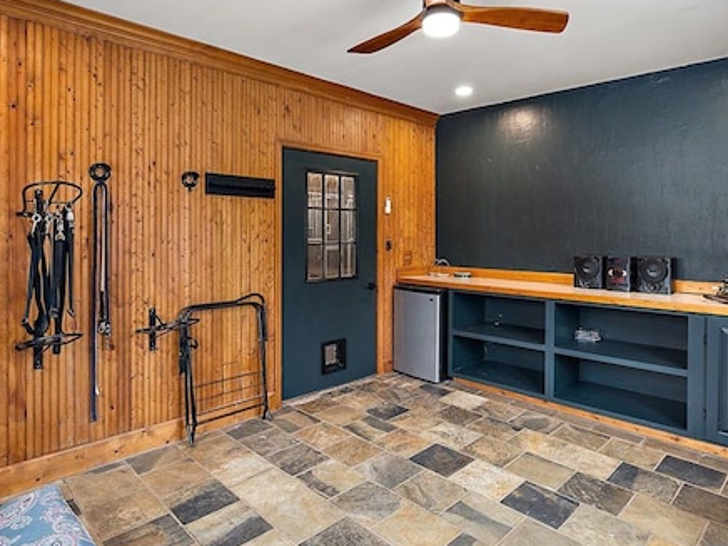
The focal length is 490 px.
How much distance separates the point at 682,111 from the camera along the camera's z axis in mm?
3714

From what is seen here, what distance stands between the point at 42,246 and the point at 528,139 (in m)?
4.06

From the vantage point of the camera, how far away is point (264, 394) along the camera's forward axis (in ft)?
12.5

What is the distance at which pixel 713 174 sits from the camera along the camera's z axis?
11.9 ft

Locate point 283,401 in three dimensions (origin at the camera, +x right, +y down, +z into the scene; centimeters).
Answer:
(-67, 105, 412)

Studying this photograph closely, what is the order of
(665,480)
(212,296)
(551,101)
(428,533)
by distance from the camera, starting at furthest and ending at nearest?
(551,101)
(212,296)
(665,480)
(428,533)

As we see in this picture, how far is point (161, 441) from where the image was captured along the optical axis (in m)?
3.35

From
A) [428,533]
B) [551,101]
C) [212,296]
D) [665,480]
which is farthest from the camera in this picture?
[551,101]

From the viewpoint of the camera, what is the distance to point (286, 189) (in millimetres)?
4012

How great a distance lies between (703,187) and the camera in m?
3.67

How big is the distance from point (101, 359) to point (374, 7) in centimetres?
269

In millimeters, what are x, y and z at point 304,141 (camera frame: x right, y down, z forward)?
(-502, -1127, 4072)

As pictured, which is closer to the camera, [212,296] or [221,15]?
[221,15]

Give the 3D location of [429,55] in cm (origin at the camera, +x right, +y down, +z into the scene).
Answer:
(48, -160, 347)

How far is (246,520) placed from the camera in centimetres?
253

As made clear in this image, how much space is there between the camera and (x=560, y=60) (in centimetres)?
357

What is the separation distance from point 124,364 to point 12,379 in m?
0.59

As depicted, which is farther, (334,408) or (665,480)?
(334,408)

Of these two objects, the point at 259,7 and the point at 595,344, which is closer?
the point at 259,7

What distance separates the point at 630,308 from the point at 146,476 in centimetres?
337

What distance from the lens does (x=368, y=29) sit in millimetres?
3024

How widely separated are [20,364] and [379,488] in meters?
2.11

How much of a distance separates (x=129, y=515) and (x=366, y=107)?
3.65 meters
